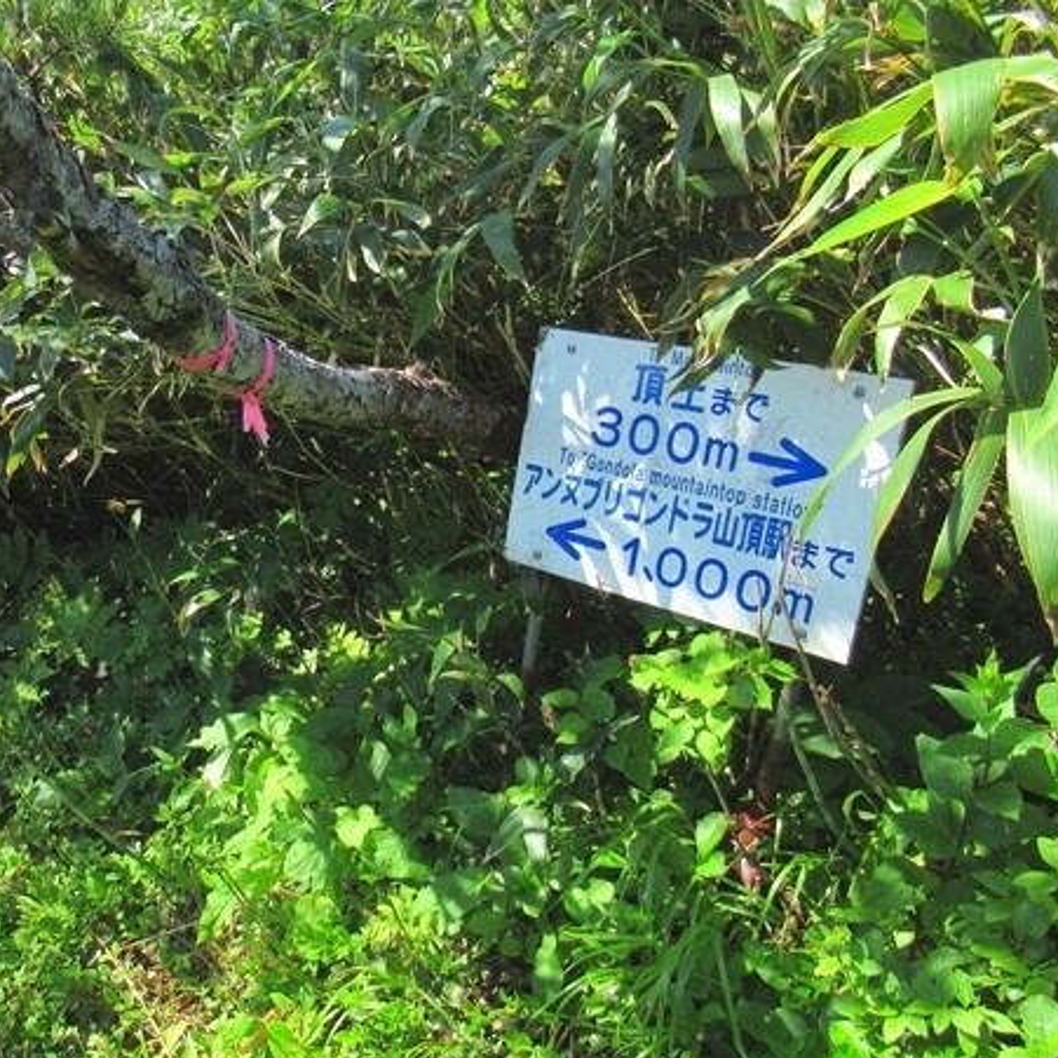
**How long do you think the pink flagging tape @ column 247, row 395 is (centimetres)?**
about 18 cm

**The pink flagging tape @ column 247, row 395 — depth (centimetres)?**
about 187 cm

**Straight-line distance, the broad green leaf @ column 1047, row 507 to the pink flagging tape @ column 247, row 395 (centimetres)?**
about 101 cm

